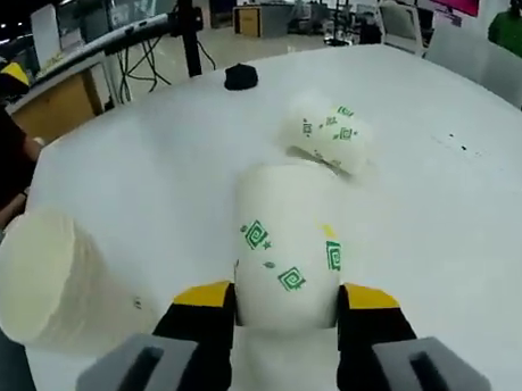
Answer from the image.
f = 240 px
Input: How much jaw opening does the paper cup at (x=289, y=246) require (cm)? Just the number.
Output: 4.9
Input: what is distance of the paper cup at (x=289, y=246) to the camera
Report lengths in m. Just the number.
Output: 0.099
